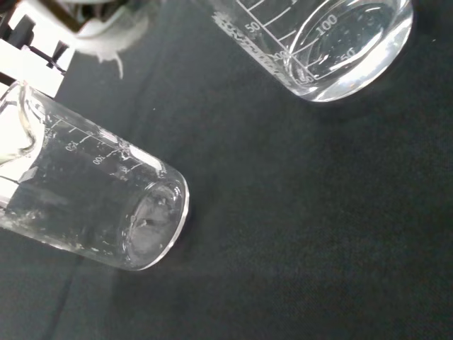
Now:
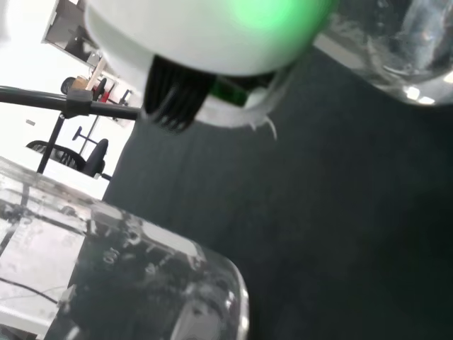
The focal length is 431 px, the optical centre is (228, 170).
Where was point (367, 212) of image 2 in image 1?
[262, 159]
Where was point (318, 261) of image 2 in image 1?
[232, 181]
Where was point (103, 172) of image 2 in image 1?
[32, 45]
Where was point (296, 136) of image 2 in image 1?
[232, 97]
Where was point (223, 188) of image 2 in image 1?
[176, 119]
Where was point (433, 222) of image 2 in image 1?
[289, 171]
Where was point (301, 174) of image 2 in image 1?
[231, 125]
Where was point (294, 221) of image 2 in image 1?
[222, 155]
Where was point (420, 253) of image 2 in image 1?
[280, 185]
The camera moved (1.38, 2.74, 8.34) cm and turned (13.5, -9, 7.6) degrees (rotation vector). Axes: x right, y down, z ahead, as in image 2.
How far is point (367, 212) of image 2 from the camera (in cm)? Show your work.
In image 1: (262, 159)
Lens distortion: small
Without the rotation = (262, 159) rotated by (-13.5, 9, -7.6) degrees = (338, 254)
Disparity in y = 254 - 212 = 42 px
Pixels from centre = 254 - 170 = 84 px
Depth = (focal length * move down - pixels from centre * move ahead) / disparity = (431 * 2.74 - 84 * 8.34) / 42 = (1180.94 - 700.56) / 42 = 480.38 / 42 = 11.4 cm
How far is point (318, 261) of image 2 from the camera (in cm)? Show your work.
In image 1: (232, 181)
Lens distortion: small
Without the rotation = (232, 181) rotated by (-13.5, 9, -7.6) degrees = (310, 281)
Disparity in y = 281 - 261 = 20 px
Pixels from centre = 281 - 170 = 111 px
Depth = (focal length * move down - pixels from centre * move ahead) / disparity = (431 * 2.74 - 111 * 8.34) / 20 = (1180.94 - 925.74) / 20 = 255.2 / 20 = 12.8 cm
